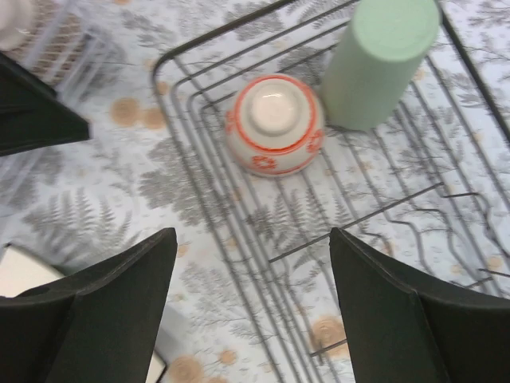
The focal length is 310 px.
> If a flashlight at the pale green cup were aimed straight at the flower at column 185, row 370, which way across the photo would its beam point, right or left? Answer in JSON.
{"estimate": "left"}
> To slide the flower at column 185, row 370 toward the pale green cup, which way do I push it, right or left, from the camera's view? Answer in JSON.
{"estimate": "right"}
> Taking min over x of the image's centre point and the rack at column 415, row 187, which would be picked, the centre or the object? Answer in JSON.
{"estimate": "the centre"}
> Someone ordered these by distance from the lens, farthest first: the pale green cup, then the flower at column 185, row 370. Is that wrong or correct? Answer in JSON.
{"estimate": "wrong"}
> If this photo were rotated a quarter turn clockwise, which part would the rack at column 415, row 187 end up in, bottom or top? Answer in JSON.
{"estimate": "bottom"}
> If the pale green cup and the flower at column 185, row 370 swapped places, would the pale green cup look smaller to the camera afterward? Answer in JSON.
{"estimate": "yes"}
